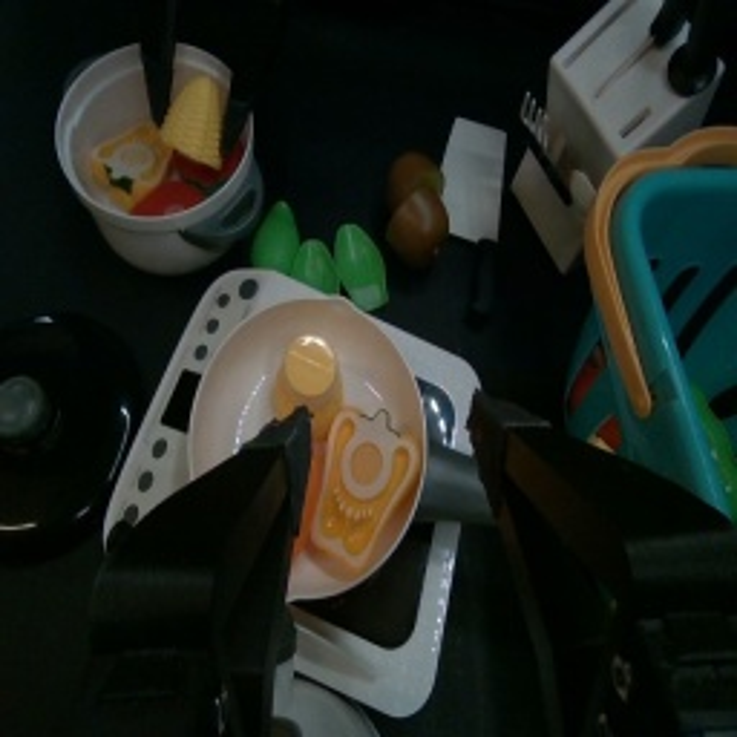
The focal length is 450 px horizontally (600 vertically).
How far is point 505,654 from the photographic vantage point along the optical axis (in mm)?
247

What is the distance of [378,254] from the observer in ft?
1.05

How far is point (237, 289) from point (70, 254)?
0.437ft

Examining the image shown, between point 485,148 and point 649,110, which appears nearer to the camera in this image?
point 649,110

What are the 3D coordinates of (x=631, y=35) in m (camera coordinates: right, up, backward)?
(0.165, 0.156, -0.282)

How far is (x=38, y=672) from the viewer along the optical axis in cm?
23.0

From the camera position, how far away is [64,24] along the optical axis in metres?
0.40

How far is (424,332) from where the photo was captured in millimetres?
316

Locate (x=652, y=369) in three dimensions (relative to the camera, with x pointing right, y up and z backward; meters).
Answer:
(0.120, -0.001, -0.192)

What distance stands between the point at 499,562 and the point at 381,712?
91 mm

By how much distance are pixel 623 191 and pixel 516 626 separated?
185mm

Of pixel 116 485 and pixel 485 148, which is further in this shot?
pixel 485 148

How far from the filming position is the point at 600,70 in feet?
0.91

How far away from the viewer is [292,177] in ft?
1.15

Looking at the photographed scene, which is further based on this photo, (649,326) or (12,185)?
(12,185)

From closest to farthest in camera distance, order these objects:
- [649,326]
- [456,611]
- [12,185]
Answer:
[649,326]
[456,611]
[12,185]

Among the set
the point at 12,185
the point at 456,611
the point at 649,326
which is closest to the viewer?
the point at 649,326

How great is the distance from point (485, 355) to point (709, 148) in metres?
0.15

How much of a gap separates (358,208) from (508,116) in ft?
0.56

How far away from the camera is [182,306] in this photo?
12.34 inches

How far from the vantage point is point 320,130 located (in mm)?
375

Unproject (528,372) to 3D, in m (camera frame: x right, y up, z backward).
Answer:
(0.110, -0.003, -0.315)

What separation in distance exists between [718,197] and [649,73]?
79 mm
